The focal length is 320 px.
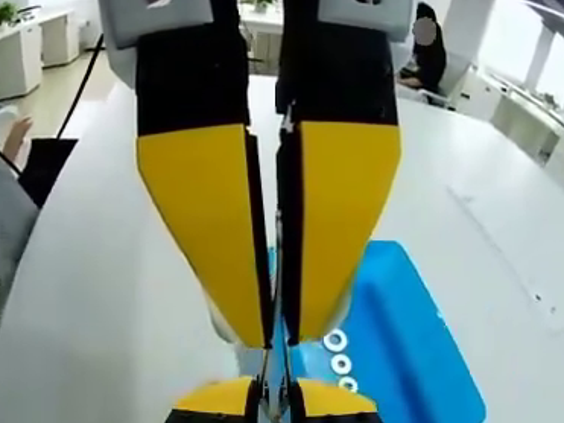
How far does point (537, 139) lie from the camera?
235.3 centimetres

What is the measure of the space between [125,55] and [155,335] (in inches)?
8.23

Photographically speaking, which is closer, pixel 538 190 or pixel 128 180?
pixel 128 180

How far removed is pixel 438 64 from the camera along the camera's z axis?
186.9 cm

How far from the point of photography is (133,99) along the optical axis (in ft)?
1.779

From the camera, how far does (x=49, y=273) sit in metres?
0.229

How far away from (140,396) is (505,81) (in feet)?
16.934

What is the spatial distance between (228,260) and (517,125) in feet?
10.956

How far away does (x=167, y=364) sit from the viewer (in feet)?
0.648

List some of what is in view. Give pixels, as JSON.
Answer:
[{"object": "tweezers", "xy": [275, 390]}]

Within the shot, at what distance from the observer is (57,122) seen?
6.178 ft

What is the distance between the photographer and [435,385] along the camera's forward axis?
0.637ft

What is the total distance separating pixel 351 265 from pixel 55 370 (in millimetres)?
229

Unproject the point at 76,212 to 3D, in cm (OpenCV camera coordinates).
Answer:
(-21.8, -0.3, 29.3)

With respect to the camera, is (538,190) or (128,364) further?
(538,190)

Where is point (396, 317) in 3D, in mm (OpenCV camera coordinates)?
(97, 88, 250)

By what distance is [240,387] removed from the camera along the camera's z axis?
9.1 cm

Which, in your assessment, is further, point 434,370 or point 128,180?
point 128,180
